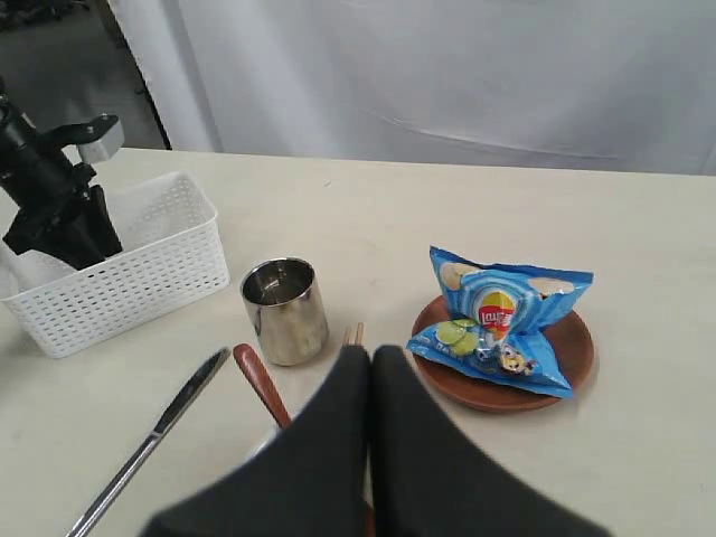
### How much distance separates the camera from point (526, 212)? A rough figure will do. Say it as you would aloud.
sixty-five centimetres

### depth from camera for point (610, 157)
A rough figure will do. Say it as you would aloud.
ninety-four centimetres

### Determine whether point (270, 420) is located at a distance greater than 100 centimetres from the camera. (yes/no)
no

